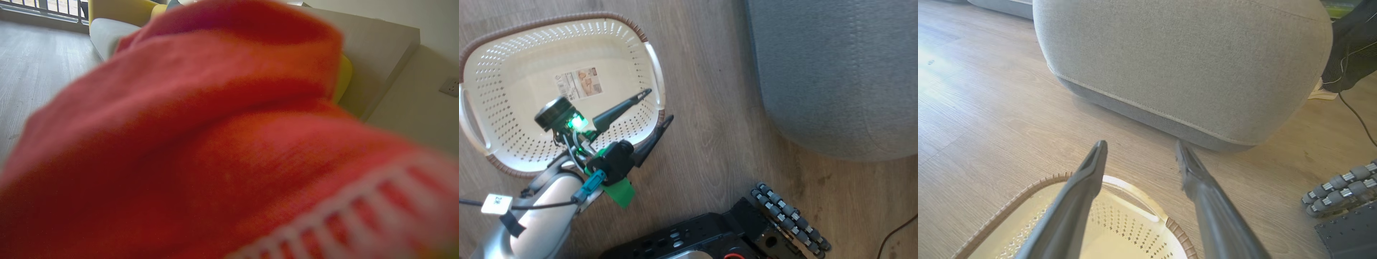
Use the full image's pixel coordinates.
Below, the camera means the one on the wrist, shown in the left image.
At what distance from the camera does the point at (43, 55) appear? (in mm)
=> roughly 1245 mm
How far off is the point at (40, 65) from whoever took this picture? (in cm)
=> roughly 112.4 cm
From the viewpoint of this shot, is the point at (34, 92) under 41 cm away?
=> no
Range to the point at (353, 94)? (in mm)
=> roughly 734 mm
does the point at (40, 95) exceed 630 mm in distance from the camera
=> yes
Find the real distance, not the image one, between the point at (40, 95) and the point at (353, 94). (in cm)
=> roughly 149.0 cm
